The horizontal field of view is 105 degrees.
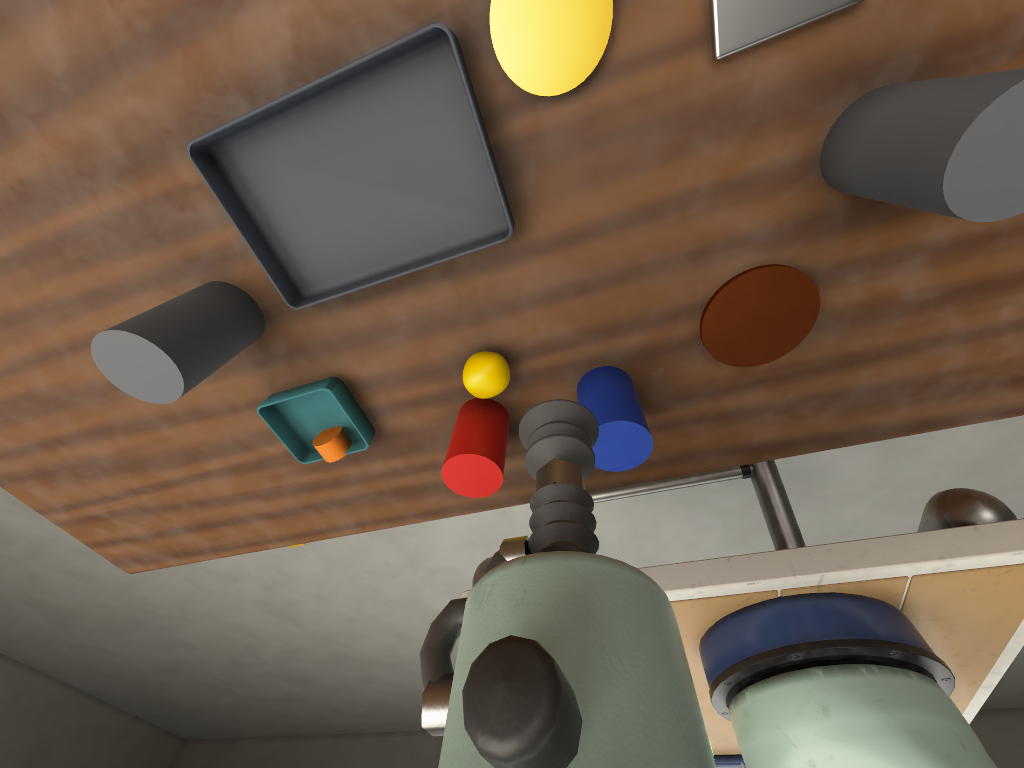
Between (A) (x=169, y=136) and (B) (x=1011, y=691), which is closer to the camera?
(A) (x=169, y=136)

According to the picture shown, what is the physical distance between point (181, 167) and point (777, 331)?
54.1cm

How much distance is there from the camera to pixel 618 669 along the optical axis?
5.2 cm

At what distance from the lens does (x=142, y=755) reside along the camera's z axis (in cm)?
375.0

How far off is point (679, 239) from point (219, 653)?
3.948m

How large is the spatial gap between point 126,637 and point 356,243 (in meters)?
4.050

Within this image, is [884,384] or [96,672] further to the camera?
[96,672]

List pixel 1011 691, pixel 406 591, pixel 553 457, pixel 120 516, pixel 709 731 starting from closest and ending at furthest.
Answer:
1. pixel 553 457
2. pixel 709 731
3. pixel 120 516
4. pixel 406 591
5. pixel 1011 691

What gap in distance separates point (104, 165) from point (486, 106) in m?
0.328

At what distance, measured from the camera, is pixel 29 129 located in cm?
32.0

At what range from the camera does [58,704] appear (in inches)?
131.08

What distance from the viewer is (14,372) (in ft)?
1.519

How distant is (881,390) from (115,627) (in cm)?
422.1

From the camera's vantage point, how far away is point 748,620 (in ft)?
1.041

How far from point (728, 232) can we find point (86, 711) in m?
5.883

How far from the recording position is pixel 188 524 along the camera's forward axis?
608 millimetres

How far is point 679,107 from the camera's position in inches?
11.17

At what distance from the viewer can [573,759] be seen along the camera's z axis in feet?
0.147

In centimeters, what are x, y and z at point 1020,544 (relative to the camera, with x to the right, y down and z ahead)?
(35.4, 11.2, 27.3)

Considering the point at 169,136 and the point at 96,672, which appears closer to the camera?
the point at 169,136

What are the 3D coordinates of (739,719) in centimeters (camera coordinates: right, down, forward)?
(17.7, 26.2, 30.6)

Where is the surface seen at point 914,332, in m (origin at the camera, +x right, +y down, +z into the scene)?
(0.373, -0.048, 0.363)

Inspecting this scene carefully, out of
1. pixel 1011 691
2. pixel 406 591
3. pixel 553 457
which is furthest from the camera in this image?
pixel 1011 691
